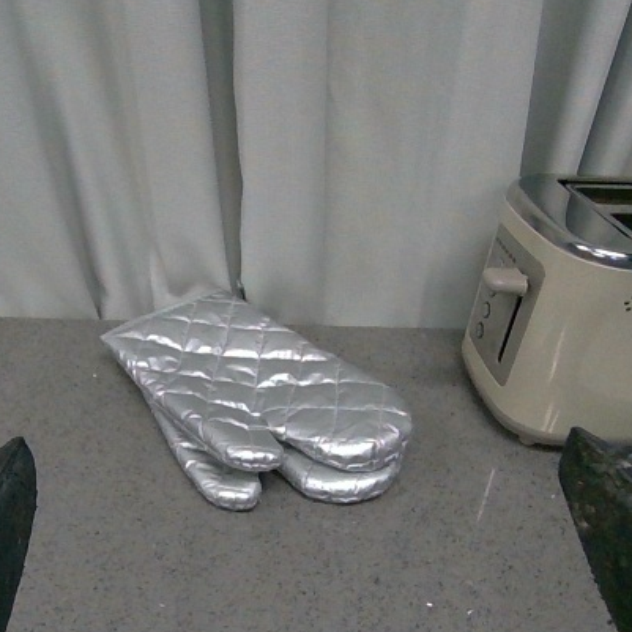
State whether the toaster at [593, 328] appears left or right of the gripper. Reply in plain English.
To center on the toaster at [593, 328], the arm must translate right.

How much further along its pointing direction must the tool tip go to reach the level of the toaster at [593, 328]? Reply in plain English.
Measured along the approach axis, the fingertips are short of the toaster at [593, 328] by 30.9 centimetres.

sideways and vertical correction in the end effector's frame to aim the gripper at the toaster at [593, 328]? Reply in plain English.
The alignment correction needed for the toaster at [593, 328] in gripper coordinates is 24.8 centimetres to the right and 15.0 centimetres down.

